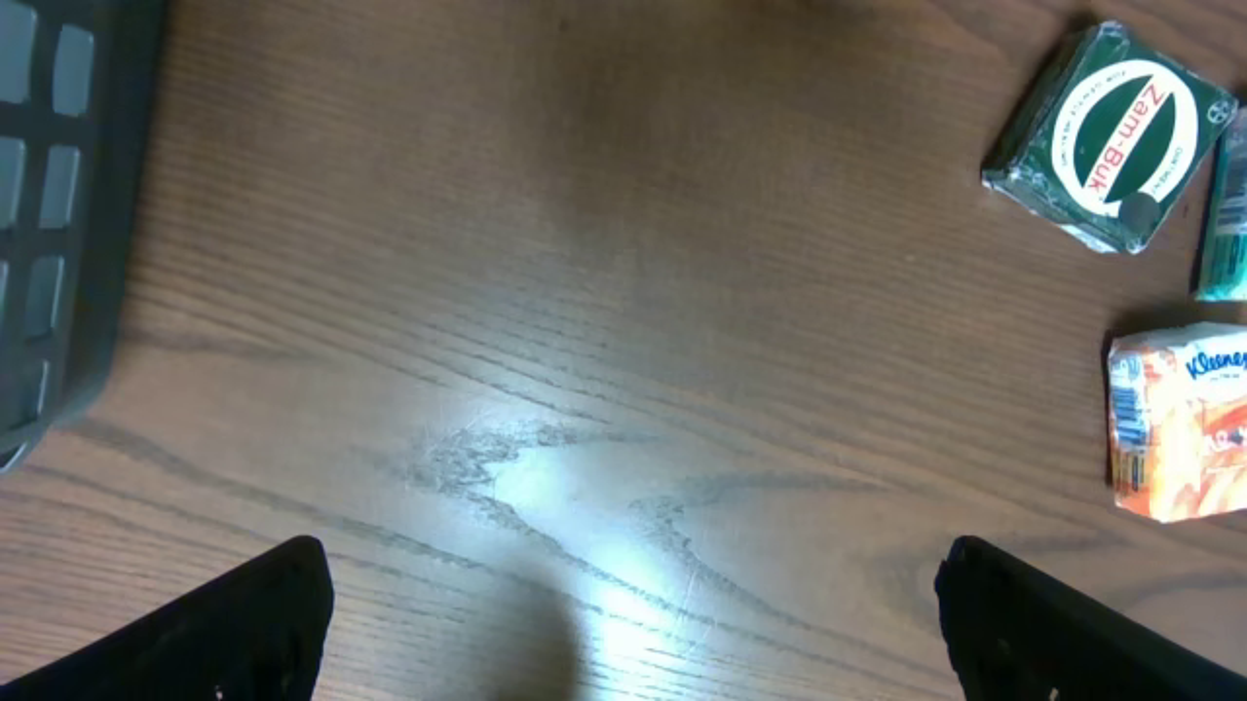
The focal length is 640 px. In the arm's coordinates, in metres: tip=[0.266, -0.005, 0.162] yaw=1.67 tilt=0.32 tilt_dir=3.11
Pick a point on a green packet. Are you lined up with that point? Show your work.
Green packet: pixel (1111, 135)
Where the gripper would land: (608, 375)
Error right in the image ≈ 0.183 m
Error up in the image ≈ 0.095 m
Image right, in the arm's axes = (cos(yaw), sin(yaw)) = (cos(1.67), sin(1.67)) = (-0.099, 0.995)
Image up, in the arm's axes = (-sin(yaw), cos(yaw)) = (-0.995, -0.099)
Move = error right * image right + error up * image up = 0.183 * (-0.099, 0.995) + 0.095 * (-0.995, -0.099) = (-0.113, 0.173) m
Goal = tip + move = (0.266, -0.005) + (-0.113, 0.173) = (0.153, 0.168) m
Distance to move = sqrt((-0.113)^2 + 0.173^2) = 0.207 m
Lined up (within 0.02 m)? 0.207 >= 0.02, so no
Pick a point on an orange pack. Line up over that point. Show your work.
Orange pack: pixel (1179, 421)
Where the gripper would land: (608, 375)
Error right in the image ≈ 0.220 m
Error up in the image ≈ -0.012 m
Image right, in the arm's axes = (cos(yaw), sin(yaw)) = (cos(1.67), sin(1.67)) = (-0.099, 0.995)
Image up, in the arm's axes = (-sin(yaw), cos(yaw)) = (-0.995, -0.099)
Move = error right * image right + error up * image up = 0.220 * (-0.099, 0.995) + (-0.012) * (-0.995, -0.099) = (-0.010, 0.220) m
Goal = tip + move = (0.266, -0.005) + (-0.010, 0.220) = (0.256, 0.215) m
Distance to move = sqrt((-0.010)^2 + 0.220^2) = 0.220 m
Lined up already (within 0.02 m)? 0.220 >= 0.02, so no
